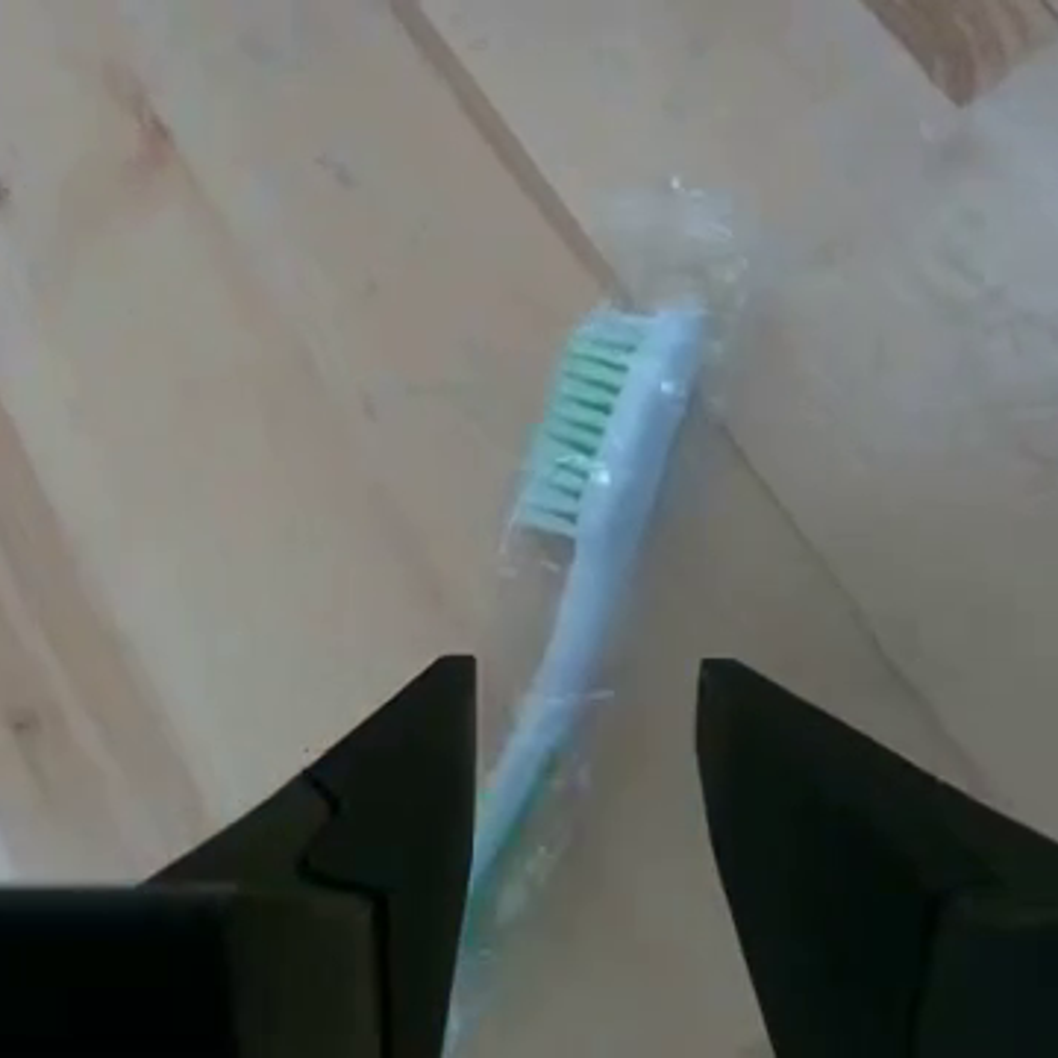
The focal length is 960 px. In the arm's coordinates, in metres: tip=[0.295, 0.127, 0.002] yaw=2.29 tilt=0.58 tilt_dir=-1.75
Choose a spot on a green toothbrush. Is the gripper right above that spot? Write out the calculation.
Green toothbrush: at (583, 574)
Where the gripper would land: (619, 688)
Gap right in the image ≈ -0.004 m
Gap up in the image ≈ 0.015 m
Image right, in the arm's axes = (cos(yaw), sin(yaw)) = (cos(2.29), sin(2.29)) = (-0.659, 0.752)
Image up, in the arm's axes = (-sin(yaw), cos(yaw)) = (-0.752, -0.659)
Move = gap right × image right + gap up × image up = -0.004 × (-0.659, 0.752) + 0.015 × (-0.752, -0.659) = (-0.009, -0.013) m
Goal = tip + move = (0.295, 0.127) + (-0.009, -0.013) = (0.286, 0.114) m
Distance to move = √((-0.009)² + (-0.013)²) = 0.016 m
Lined up (within 0.02 m)? 0.016 < 0.02, so yes
